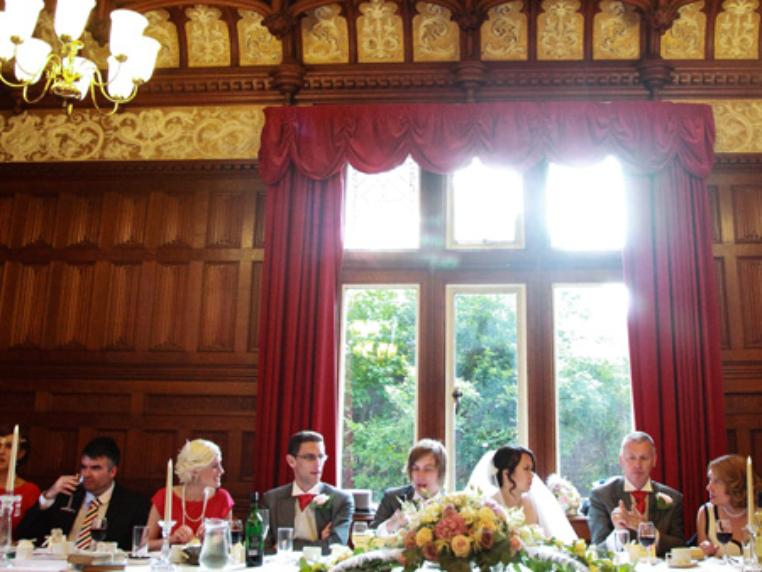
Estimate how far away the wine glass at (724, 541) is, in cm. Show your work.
Opposite edges: (719, 520), (727, 557)
Physical size ≈ 18.8 cm
Size in pixels = √((727 - 719)² + (557 - 520)²) = 38 px
Focal length ≈ 740 px
Distance from the camera = focal length · physical size / size in pixels = 740 · 18.8 / 38 = 366.1 cm
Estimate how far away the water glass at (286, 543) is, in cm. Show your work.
Opposite edges: (287, 526), (283, 556)
Physical size ≈ 15.7 cm
Size in pixels = √((287 - 283)² + (556 - 526)²) = 30 px
Distance from the camera = focal length · physical size / size in pixels = 740 · 15.7 / 30 = 387.3 cm
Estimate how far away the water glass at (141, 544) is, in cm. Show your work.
Opposite edges: (140, 525), (140, 558)
Physical size ≈ 16.7 cm
Size in pixels = 558 - 525 = 33 px
Distance from the camera = focal length · physical size / size in pixels = 740 · 16.7 / 33 = 374.5 cm
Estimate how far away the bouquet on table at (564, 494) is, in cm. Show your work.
Opposite edges: (551, 473), (580, 513)
Physical size ≈ 36.5 cm
Size in pixels = √((580 - 551)² + (513 - 473)²) = 49 px
Distance from the camera = focal length · physical size / size in pixels = 740 · 36.5 / 49 = 551.2 cm
